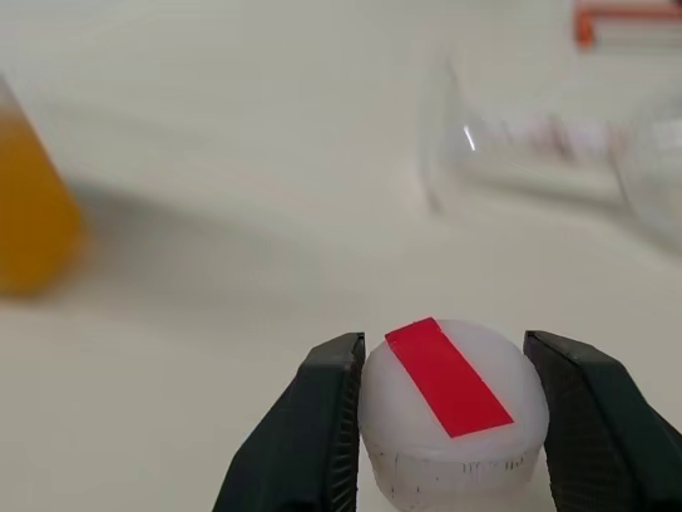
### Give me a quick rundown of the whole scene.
A dark two-fingered gripper is holding a white rounded object with a red strip across its top, over a pale surface. Behind it, out of focus, there's an orange item on the left, a clear object on the right, and part of a reddish-orange item in the top right corner.

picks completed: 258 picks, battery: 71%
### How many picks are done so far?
258 picks have been completed so far.

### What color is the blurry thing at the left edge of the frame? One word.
Orange

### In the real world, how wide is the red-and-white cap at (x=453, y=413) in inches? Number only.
1.3

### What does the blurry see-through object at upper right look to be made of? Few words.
Clear glass or plastic

